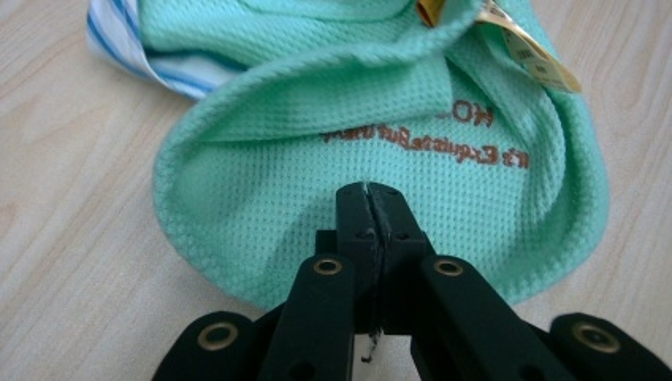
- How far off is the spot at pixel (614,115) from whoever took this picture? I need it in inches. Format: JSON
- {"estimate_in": 5.4}
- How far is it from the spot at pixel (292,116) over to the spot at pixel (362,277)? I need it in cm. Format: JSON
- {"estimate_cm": 4.8}
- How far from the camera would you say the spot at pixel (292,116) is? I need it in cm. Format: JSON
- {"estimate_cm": 9.5}
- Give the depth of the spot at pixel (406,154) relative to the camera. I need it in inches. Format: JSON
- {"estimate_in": 4.0}
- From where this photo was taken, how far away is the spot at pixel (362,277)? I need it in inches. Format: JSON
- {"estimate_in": 3.0}
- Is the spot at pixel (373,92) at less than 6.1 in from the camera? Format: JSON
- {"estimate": true}
